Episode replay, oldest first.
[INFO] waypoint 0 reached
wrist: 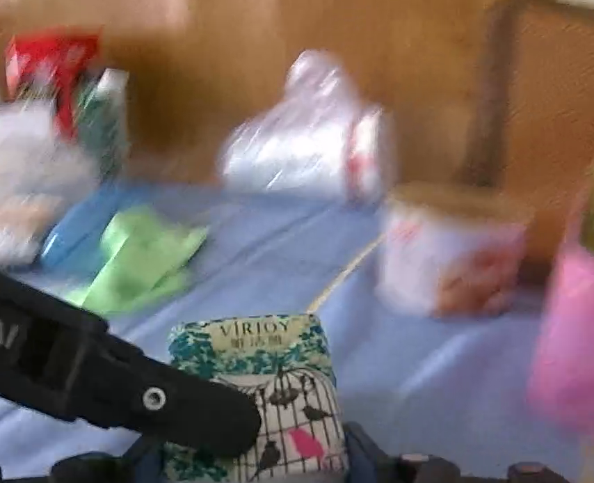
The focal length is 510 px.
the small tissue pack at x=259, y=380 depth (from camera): 5 inches.
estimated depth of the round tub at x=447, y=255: 10 inches.
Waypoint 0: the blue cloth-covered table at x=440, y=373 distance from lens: 9 inches.
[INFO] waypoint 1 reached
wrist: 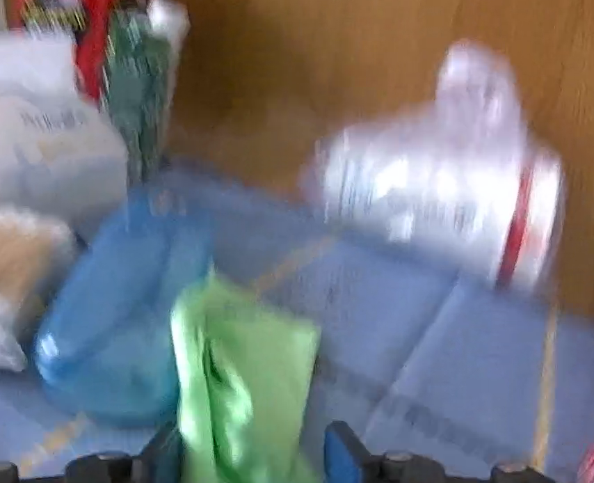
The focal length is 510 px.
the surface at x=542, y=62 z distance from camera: 13 inches.
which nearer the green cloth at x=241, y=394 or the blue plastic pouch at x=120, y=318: The green cloth.
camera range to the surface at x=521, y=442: 7 inches.
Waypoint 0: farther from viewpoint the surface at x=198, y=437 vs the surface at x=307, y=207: The surface at x=307, y=207.
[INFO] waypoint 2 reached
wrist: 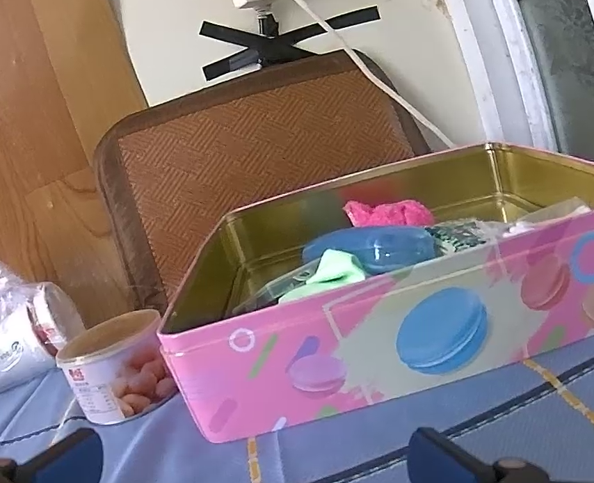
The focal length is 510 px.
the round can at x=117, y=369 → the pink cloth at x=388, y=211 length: 10 inches.
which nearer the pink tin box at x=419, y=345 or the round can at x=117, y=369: The pink tin box.
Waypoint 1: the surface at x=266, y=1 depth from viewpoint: 16 inches.
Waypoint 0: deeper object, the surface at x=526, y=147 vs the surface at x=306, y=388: The surface at x=526, y=147.
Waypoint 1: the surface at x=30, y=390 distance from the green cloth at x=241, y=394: 3 inches.
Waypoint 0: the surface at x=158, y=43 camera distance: 23 inches.
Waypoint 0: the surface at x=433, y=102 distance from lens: 20 inches.
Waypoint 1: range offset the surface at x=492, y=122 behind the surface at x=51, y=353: 6 inches.
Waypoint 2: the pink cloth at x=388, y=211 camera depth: 17 inches.
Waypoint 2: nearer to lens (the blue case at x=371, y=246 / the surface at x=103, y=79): The blue case at x=371, y=246.
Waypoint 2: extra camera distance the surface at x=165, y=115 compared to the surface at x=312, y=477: 13 inches.
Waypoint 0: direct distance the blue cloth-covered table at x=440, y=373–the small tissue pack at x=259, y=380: 4 inches.
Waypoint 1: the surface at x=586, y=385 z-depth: 9 inches.
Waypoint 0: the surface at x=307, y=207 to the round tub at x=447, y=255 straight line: 8 inches.
